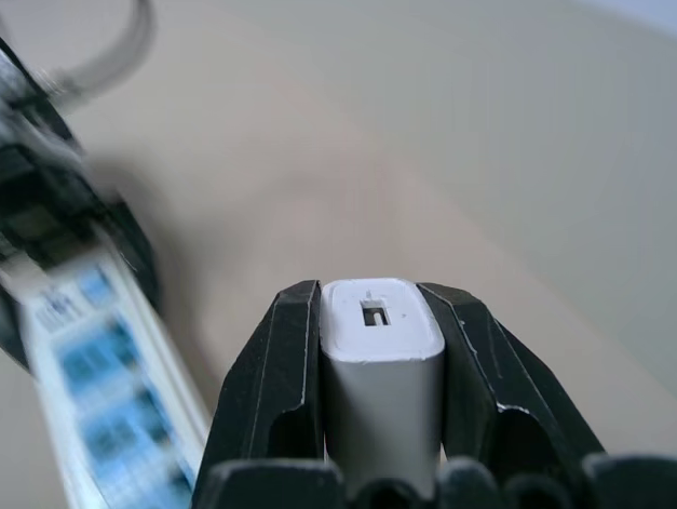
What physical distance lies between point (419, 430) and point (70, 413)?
7.66 inches

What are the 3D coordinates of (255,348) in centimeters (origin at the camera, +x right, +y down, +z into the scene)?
(-1.3, 1.5, 6.9)

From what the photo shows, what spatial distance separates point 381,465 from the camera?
0.077 m

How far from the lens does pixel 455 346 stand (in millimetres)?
71

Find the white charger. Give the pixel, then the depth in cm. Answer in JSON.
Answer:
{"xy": [382, 366], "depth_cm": 7.0}

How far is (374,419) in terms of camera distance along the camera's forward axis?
7.3cm

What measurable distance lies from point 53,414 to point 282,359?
0.193 metres

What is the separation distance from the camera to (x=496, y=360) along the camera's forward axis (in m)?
0.065

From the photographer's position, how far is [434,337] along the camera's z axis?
0.246 ft

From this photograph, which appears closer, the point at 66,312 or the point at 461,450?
the point at 461,450

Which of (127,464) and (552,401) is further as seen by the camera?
(127,464)

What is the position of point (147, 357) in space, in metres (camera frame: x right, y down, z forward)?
(-0.100, 0.054, 0.221)

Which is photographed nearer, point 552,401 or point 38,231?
point 552,401

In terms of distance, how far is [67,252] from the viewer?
0.246 meters

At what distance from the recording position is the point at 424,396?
0.238ft

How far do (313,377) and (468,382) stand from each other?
0.94 inches

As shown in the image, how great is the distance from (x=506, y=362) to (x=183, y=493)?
17.0cm

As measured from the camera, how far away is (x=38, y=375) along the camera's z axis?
0.211 m
